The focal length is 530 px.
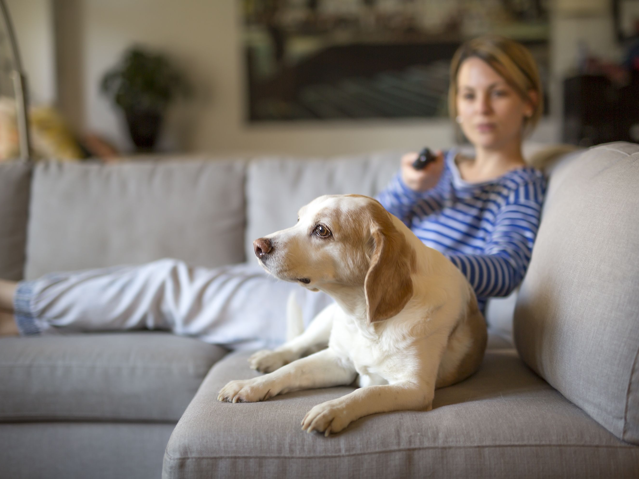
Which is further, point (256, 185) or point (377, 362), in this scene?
point (256, 185)

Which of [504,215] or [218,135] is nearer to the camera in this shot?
[504,215]

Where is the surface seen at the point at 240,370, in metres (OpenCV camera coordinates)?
(-0.19, 0.31, 1.28)

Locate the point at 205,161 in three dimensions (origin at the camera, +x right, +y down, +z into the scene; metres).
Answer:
(-0.47, -0.33, 2.21)

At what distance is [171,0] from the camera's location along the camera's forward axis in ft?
15.6

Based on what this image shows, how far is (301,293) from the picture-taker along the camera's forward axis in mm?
1605

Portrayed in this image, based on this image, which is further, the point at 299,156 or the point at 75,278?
the point at 299,156

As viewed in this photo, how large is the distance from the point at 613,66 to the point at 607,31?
75 centimetres

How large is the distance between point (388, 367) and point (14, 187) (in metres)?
1.72

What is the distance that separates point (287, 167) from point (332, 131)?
2838mm

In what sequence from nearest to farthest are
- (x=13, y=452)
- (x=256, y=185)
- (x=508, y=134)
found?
(x=13, y=452)
(x=508, y=134)
(x=256, y=185)

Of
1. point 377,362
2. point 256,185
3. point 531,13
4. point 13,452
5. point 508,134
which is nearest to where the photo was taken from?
point 377,362

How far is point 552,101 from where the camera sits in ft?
15.3

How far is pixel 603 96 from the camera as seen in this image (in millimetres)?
3257

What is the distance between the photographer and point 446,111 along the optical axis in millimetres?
4703

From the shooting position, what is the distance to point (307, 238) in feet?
3.50

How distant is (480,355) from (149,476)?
90cm

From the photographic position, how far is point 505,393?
3.58 feet

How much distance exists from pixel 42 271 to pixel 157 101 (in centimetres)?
285

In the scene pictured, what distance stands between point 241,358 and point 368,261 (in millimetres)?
556

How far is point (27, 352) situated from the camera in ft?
4.74

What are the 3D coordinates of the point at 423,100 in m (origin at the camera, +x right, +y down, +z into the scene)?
(0.92, -1.23, 4.75)

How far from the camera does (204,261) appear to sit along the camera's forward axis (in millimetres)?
2013
